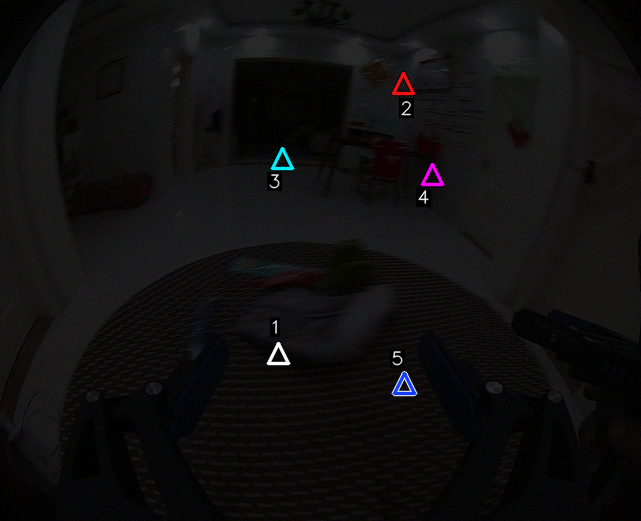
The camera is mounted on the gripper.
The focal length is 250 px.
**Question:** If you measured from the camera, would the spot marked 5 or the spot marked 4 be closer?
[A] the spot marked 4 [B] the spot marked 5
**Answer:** B

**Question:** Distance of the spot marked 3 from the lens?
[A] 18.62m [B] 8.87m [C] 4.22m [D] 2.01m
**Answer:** C

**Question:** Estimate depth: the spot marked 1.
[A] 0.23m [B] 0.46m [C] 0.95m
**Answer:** A

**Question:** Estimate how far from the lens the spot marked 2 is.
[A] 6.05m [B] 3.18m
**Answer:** B

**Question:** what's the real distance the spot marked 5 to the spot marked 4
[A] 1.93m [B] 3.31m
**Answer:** B

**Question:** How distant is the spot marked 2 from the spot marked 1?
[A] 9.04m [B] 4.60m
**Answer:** B

